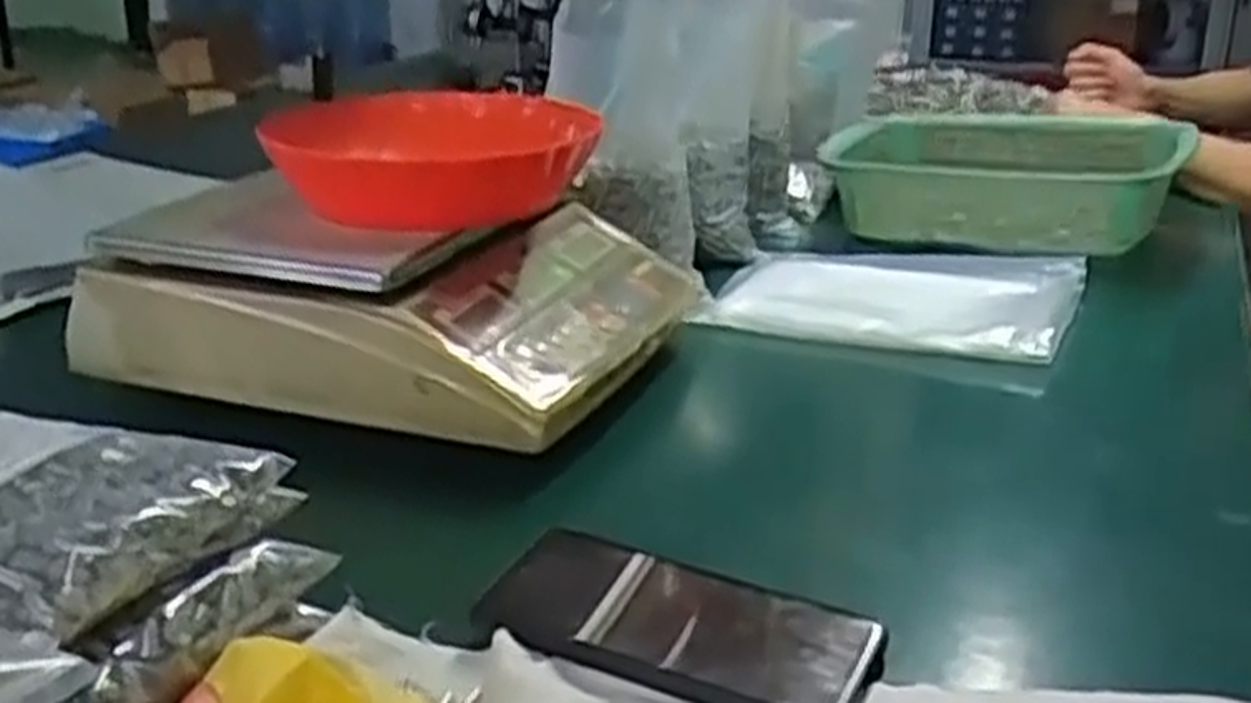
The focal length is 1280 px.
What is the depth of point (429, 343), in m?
0.77
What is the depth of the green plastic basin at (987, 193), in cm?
112.8
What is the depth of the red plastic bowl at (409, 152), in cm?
79.4
